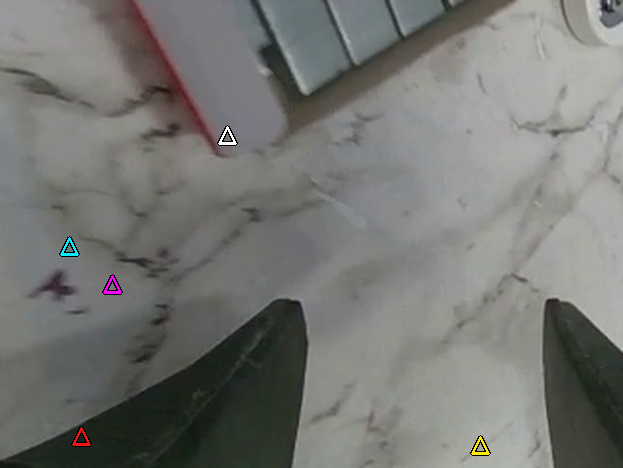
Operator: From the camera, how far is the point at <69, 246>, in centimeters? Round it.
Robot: 15
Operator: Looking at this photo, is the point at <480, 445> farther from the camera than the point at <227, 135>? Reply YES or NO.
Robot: YES
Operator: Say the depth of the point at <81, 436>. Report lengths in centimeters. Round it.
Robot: 9
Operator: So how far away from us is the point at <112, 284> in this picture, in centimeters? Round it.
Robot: 15
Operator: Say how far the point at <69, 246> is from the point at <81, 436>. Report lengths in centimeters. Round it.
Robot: 6
